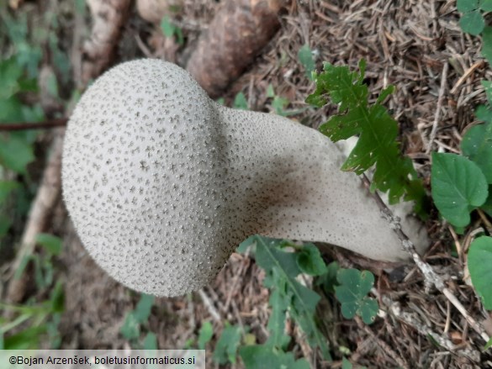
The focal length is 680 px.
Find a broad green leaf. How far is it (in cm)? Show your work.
Pixel: (457, 187)
Edge pixels: (448, 154), (466, 224)
Size in pixels = sqrt((466 - 448)^2 + (224 - 154)^2) = 72 px
True size: about 2.4 cm
Distance from the camera = focal length * true size / size in pixels = 680 * 2.4 / 72 = 22.7 cm
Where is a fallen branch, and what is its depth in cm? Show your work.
Pixel: (424, 266)
Edge pixels: (362, 176), (486, 341)
Size in pixels = sqrt((486 - 362)^2 + (341 - 176)^2) = 206 px
True size: about 7.2 cm
Distance from the camera = focal length * true size / size in pixels = 680 * 7.2 / 206 = 23.8 cm
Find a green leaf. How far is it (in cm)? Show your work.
Pixel: (368, 134)
Edge pixels: (325, 63), (420, 214)
Size in pixels = sqrt((420 - 325)^2 + (214 - 63)^2) = 178 px
True size: about 6.1 cm
Distance from the camera = focal length * true size / size in pixels = 680 * 6.1 / 178 = 23.3 cm
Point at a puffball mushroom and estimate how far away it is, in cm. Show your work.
Pixel: (201, 181)
Edge pixels: (65, 153), (423, 231)
Size in pixels = sqrt((423 - 65)^2 + (231 - 153)^2) = 366 px
True size: about 12.3 cm
Distance from the camera = focal length * true size / size in pixels = 680 * 12.3 / 366 = 22.9 cm
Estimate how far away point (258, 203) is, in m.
0.248
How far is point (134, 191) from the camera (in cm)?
21.6
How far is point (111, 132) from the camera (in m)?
0.218
